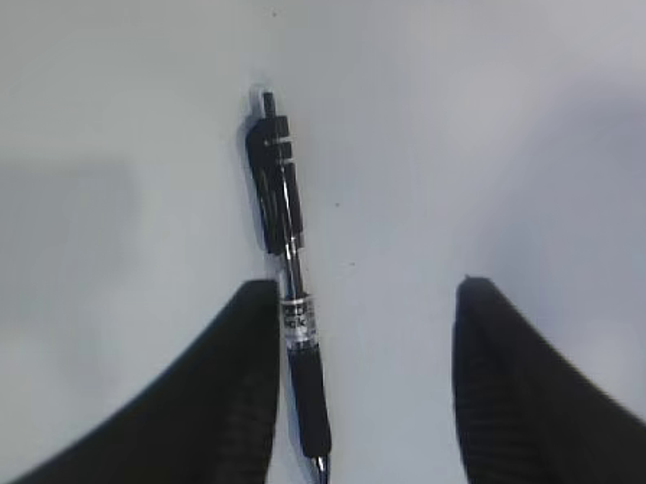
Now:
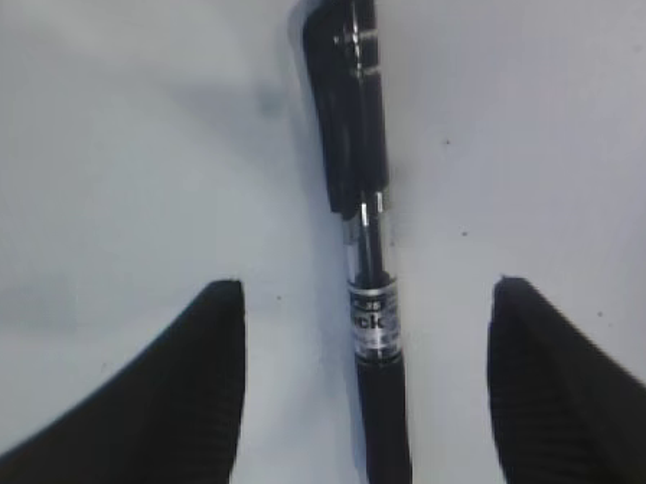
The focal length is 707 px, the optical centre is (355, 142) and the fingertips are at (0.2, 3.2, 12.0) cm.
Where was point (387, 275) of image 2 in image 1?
[305, 291]
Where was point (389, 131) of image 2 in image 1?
[301, 197]
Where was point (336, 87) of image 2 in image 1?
[267, 169]
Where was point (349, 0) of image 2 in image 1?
[273, 120]
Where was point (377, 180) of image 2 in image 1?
[295, 228]
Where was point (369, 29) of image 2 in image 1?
[286, 136]
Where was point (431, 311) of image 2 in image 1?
[335, 318]
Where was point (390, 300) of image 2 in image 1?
[308, 307]
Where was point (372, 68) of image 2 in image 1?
[289, 159]
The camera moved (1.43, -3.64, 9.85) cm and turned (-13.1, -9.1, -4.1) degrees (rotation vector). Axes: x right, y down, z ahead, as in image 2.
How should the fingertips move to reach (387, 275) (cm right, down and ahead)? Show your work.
Match in image 1: (305, 291)
Lens distortion: small
With the camera's turn undone = (305, 291) rotated by (13.1, 9.1, 4.1) degrees = (413, 127)
Shift in y = 127 − 275 = -148 px
Pixels from centre = 127 − 142 = -15 px
Depth = (focal length × move down − pixels from centre × move ahead) / shift = (707 × (-3.64) − (-15) × 9.85) / (-148) = (-2573.48 − (-147.75)) / (-148) = -2425.73 / (-148) = 16.4 cm
Right of the camera = (x − centre x) × depth / focal length = (387 − 355) × 16.4 / 707 = 0.7 cm
Down from the camera = (y − centre y) × depth / focal length = (275 − 142) × 16.4 / 707 = 3.1 cm
From the fingertips = (right, down, depth) − fingertips = (0.7, 3.1, 16.4) − (0.2, 3.2, 12.0) = (0.5, -0.1, 4.4) cm
Between the fingers? no
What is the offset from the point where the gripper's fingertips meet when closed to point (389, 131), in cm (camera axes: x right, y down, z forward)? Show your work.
Match in image 1: (301, 197)
Lens distortion: small
With the camera's turn undone = (301, 197) rotated by (13.1, 9.1, 4.1) degrees = (416, 34)
Shift in y = 34 − 131 = -97 px
Pixels from centre = 34 − 142 = -108 px
Depth = (focal length × move down − pixels from centre × move ahead) / shift = (707 × (-3.64) − (-108) × 9.85) / (-97) = (-2573.48 − (-1063.8)) / (-97) = -1509.68 / (-97) = 15.6 cm
Right of the camera = (x − centre x) × depth / focal length = (389 − 355) × 15.6 / 707 = 0.8 cm
Down from the camera = (y − centre y) × depth / focal length = (131 − 142) × 15.6 / 707 = -0.2 cm
From the fingertips = (right, down, depth) − fingertips = (0.8, -0.2, 15.6) − (0.2, 3.2, 12.0) = (0.6, -3.4, 3.6) cm
Between the fingers? no
